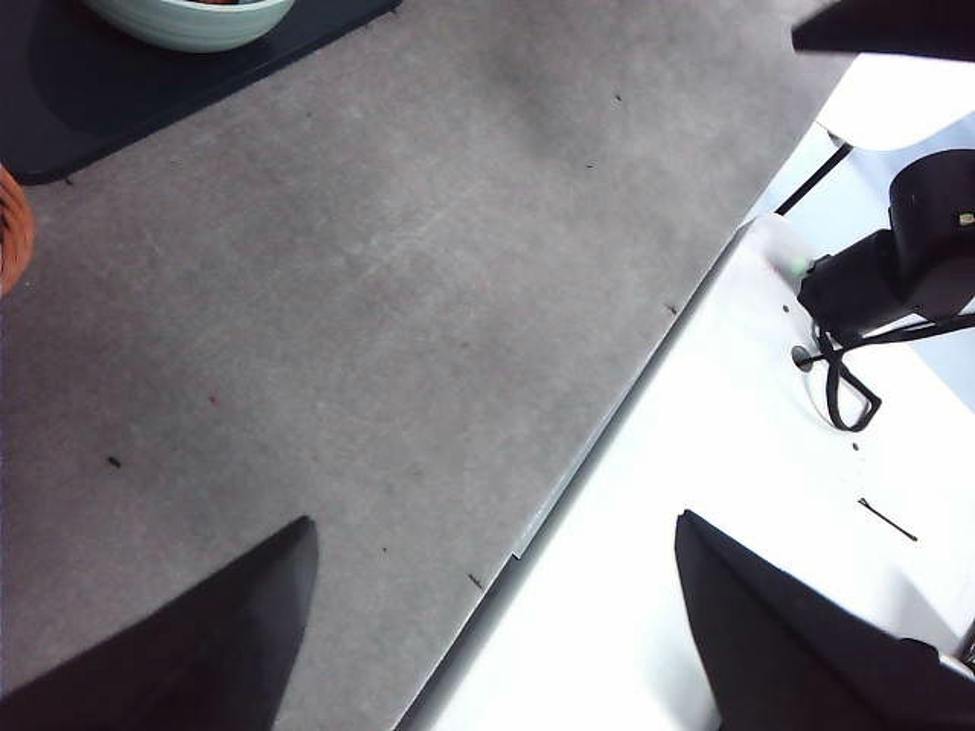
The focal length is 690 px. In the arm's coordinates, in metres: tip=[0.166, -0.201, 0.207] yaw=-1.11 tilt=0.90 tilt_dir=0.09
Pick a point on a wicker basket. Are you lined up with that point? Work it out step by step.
Wicker basket: pixel (15, 209)
Where the gripper would land if lowered vertically: (308, 631)
Offset right in the image ≈ -0.119 m
Offset up in the image ≈ 0.116 m
Image right, in the arm's axes = (cos(yaw), sin(yaw)) = (cos(-1.11), sin(-1.11)) = (0.445, -0.896)
Image up, in the arm's axes = (-sin(yaw), cos(yaw)) = (0.896, 0.445)
Move = offset right × image right + offset up × image up = -0.119 × (0.445, -0.896) + 0.116 × (0.896, 0.445) = (0.051, 0.158) m
Target = tip + move = (0.166, -0.201) + (0.051, 0.158) = (0.217, -0.043) m
Distance to move = √(0.051² + 0.158²) = 0.166 m
Lined up (within 0.02 m)? 0.166 ≥ 0.02, so no
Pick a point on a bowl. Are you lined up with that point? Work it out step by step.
Bowl: pixel (188, 26)
Where the gripper would land if lowered vertically: (308, 631)
Offset right in the image ≈ -0.087 m
Offset up in the image ≈ 0.228 m
Image right, in the arm's axes = (cos(yaw), sin(yaw)) = (cos(-1.11), sin(-1.11)) = (0.445, -0.896)
Image up, in the arm's axes = (-sin(yaw), cos(yaw)) = (0.896, 0.445)
Move = offset right × image right + offset up × image up = -0.087 × (0.445, -0.896) + 0.228 × (0.896, 0.445) = (0.166, 0.179) m
Target = tip + move = (0.166, -0.201) + (0.166, 0.179) = (0.332, -0.022) m
Distance to move = √(0.166² + 0.179²) = 0.244 m
Lined up (within 0.02 m)? 0.244 ≥ 0.02, so no
